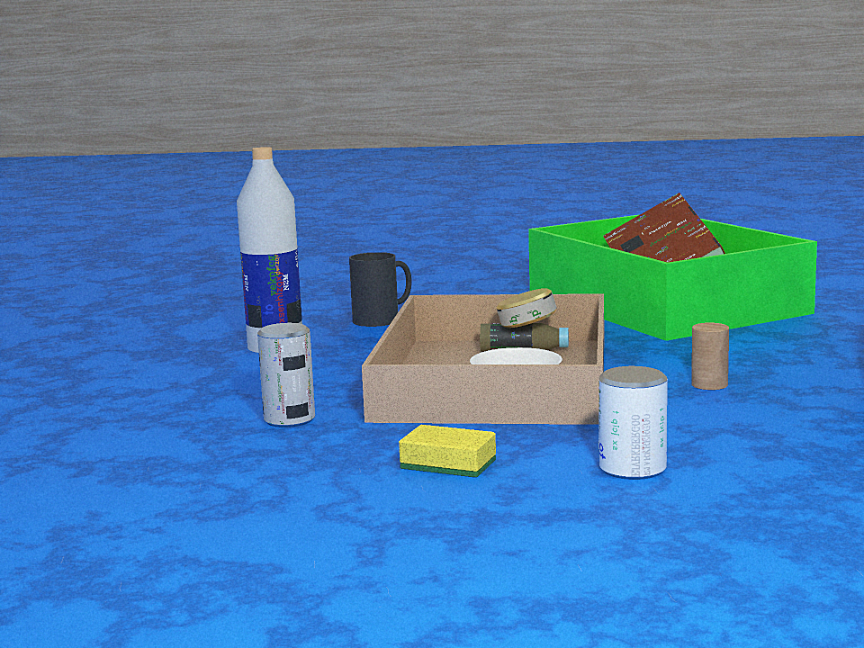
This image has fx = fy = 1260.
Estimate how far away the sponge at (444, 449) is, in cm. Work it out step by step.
Physical span ~ 10.9 cm
Edges: (399, 445), (495, 455)
Apparent span = sqrt((495 - 399)**2 + (455 - 445)**2) = 97 px
Depth = focal length * physical span / apparent span = 1260 * 10.9 / 97 = 141.6 cm
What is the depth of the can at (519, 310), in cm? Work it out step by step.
Physical span ~ 8.2 cm
Edges: (500, 317), (554, 299)
Apparent span = sqrt((554 - 500)**2 + (317 - 299)**2) = 57 px
Depth = focal length * physical span / apparent span = 1260 * 8.2 / 57 = 181.3 cm
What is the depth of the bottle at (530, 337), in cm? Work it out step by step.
Physical span ~ 13.0 cm
Edges: (480, 337), (568, 337)
Apparent span = 568 - 480 = 88 px
Depth = focal length * physical span / apparent span = 1260 * 13.0 / 88 = 186.1 cm
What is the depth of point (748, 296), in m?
1.99
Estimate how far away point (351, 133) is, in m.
4.84
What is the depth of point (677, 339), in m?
1.94
